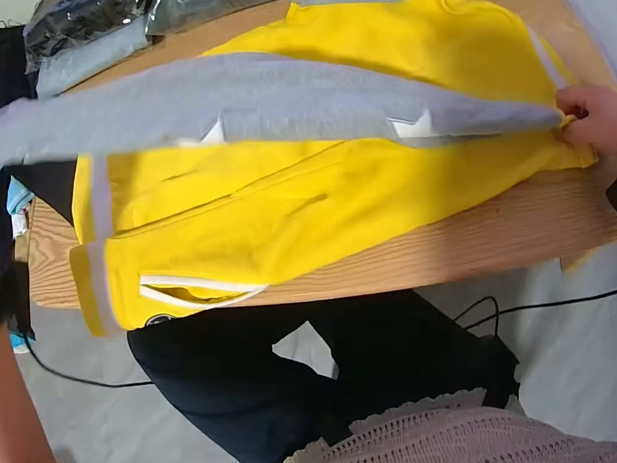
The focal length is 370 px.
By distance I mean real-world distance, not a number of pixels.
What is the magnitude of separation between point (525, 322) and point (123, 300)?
1.013 m

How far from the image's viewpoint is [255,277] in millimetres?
330

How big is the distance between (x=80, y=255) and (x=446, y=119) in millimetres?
394

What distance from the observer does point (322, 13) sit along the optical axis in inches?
15.33

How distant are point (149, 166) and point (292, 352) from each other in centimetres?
76.4

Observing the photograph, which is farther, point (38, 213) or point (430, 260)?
point (38, 213)

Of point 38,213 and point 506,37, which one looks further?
point 38,213

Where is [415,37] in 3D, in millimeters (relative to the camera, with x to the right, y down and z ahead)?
(126, -219, 369)

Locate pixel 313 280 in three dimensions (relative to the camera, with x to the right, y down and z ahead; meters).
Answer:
(0.004, 0.044, 0.334)

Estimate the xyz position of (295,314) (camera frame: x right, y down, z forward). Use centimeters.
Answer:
(-1.9, 12.6, 55.0)

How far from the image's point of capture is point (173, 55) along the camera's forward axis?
0.478m

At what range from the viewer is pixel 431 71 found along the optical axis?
1.189 ft

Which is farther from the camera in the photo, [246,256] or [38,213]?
[38,213]

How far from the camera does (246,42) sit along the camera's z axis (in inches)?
15.81

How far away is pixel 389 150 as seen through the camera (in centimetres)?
32.7

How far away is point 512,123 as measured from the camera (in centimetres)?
27.0

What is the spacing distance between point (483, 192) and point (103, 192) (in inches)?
16.46

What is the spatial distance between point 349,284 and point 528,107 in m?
0.229

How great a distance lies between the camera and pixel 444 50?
1.184 feet

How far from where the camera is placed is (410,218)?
32.0cm

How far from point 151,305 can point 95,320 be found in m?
0.090
